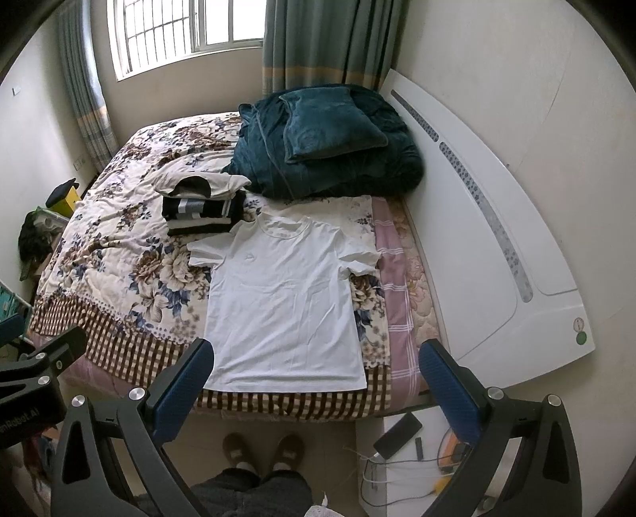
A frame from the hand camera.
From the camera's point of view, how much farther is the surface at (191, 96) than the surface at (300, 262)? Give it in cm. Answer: Something like 63.8 centimeters.
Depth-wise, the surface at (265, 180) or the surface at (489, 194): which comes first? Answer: Going with the surface at (489, 194).
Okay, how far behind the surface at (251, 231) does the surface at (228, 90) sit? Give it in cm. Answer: The gap is 60.4 centimeters.
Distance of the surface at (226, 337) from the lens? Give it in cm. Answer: Approximately 66.9 centimeters.
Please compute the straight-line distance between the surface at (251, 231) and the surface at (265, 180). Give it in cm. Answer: About 23.7 centimeters apart.
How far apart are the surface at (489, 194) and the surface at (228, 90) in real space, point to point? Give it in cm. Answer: About 197.9 centimeters, straight-line.
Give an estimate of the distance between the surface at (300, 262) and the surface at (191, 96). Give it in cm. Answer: 186.7 centimeters
